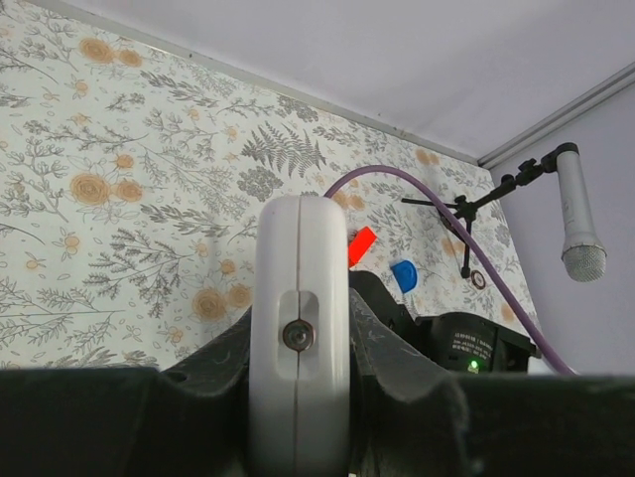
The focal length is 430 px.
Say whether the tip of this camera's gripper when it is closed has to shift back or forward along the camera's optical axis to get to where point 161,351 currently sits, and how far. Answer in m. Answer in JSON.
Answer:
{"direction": "forward", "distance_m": 0.291}

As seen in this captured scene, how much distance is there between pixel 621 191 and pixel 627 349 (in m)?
0.302

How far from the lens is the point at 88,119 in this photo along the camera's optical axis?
50.0 cm

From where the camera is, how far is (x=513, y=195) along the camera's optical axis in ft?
3.328

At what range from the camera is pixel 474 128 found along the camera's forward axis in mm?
945

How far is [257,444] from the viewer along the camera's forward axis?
2.92 inches

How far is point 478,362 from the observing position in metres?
0.285

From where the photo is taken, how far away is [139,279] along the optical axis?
458mm

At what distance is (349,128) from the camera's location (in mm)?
785

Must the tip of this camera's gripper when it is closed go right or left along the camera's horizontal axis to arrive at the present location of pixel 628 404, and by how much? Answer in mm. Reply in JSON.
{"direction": "right", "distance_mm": 25}

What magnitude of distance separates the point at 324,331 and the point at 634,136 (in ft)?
3.237

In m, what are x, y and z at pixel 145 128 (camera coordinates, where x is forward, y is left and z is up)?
(0.539, 0.218, 0.138)

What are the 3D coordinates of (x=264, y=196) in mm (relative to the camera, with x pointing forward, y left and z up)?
(604, 75, 59)

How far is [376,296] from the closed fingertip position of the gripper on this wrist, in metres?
0.153

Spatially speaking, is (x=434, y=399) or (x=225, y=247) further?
(x=225, y=247)

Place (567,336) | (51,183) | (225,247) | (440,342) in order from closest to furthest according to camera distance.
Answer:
(440,342) → (51,183) → (225,247) → (567,336)

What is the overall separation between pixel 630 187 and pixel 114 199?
897 mm

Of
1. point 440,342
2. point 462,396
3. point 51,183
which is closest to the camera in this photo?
point 462,396

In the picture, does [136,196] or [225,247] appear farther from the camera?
[225,247]

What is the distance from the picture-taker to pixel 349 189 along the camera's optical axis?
716mm

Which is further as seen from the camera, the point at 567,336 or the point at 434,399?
the point at 567,336

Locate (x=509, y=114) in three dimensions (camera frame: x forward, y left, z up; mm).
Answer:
(916, -414, 266)

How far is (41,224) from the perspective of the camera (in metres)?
0.425

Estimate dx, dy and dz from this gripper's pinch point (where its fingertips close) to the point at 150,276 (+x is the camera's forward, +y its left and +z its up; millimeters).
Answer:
(316, 181, -22)

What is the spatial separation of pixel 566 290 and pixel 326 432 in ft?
3.178

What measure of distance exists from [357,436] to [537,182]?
102.8 cm

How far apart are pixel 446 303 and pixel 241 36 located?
0.546 metres
